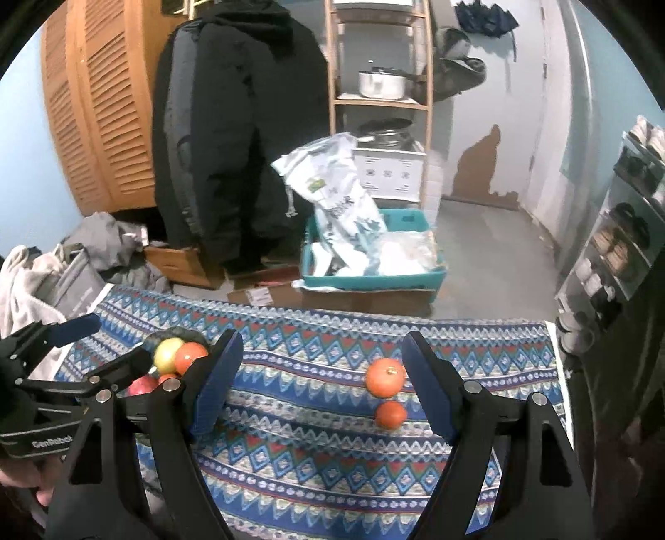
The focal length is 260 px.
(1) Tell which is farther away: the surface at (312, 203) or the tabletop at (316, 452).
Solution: the surface at (312, 203)
